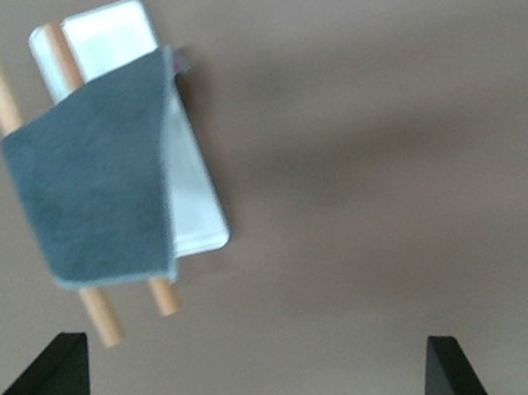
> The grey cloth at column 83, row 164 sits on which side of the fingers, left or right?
That's left.
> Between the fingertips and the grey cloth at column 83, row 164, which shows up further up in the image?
The grey cloth at column 83, row 164 is further up in the image.
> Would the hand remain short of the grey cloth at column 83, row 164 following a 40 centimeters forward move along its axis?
No.
